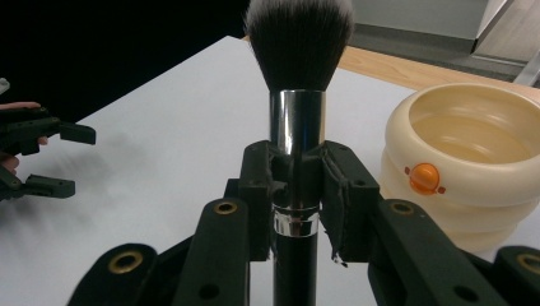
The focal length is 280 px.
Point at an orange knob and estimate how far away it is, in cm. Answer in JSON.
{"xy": [424, 177], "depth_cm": 17.0}
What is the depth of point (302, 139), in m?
0.092
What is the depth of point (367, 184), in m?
0.076
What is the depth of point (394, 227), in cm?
6.4
